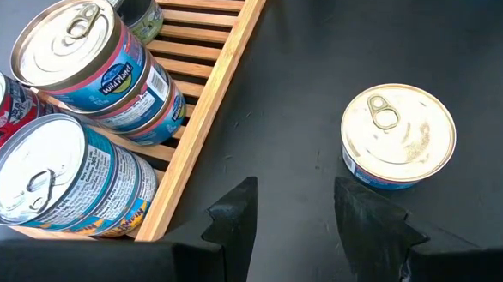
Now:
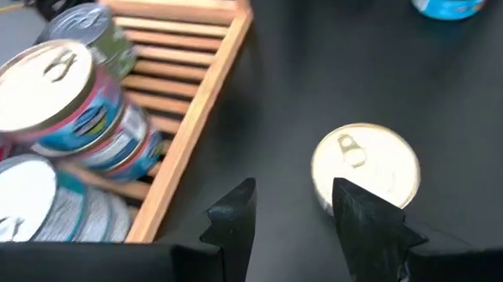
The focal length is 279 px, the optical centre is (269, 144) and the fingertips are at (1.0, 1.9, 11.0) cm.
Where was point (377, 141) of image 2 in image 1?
[410, 103]
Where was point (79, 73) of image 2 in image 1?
[103, 28]
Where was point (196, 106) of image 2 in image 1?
[219, 69]
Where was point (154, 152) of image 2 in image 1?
[178, 115]
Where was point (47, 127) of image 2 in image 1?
[74, 83]
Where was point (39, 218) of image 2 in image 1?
[72, 172]
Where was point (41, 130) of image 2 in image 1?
[68, 87]
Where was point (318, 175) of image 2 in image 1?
[346, 137]
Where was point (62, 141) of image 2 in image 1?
[88, 99]
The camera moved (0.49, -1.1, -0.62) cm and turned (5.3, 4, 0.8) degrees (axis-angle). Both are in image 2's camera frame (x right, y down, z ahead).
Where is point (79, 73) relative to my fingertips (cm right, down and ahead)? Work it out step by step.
Match in image 1: (103, 28)
Lens distortion: small
With the camera's turn undone = (103, 28) rotated by (-5.3, -4, -0.8) degrees = (80, 55)
Disparity in y = 55 - 73 = -18 px
Pixels from centre = 55 - 144 = -89 px
Depth = (focal length * move down - pixels from centre * move ahead) / disparity = (279 * (-1.1) - (-89) * (-0.62)) / (-18) = (-306.9 - 55.18) / (-18) = -362.08 / (-18) = 20.1 cm
Right of the camera ~ -13.9 cm
Down from the camera ~ -5.2 cm
Offset = (right, down, depth) - fingertips = (-13.9, -5.2, 20.1) - (1.0, 1.9, 11.0) = (-14.9, -7.1, 9.1) cm
Would closing now pinch that exact spot? no
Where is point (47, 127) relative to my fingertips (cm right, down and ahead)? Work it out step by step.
Match in image 1: (74, 83)
Lens distortion: small
With the camera's turn undone = (74, 83) rotated by (-5.3, -4, -0.8) degrees = (46, 110)
Disparity in y = 110 - 127 = -17 px
Pixels from centre = 110 - 144 = -34 px
Depth = (focal length * move down - pixels from centre * move ahead) / disparity = (279 * (-1.1) - (-34) * (-0.62)) / (-17) = (-306.9 - 21.08) / (-17) = -327.98 / (-17) = 19.3 cm
Right of the camera ~ -15.6 cm
Down from the camera ~ -1.2 cm
Offset = (right, down, depth) - fingertips = (-15.6, -1.2, 19.3) - (1.0, 1.9, 11.0) = (-16.6, -3.1, 8.3) cm
Would closing now pinch that exact spot? no
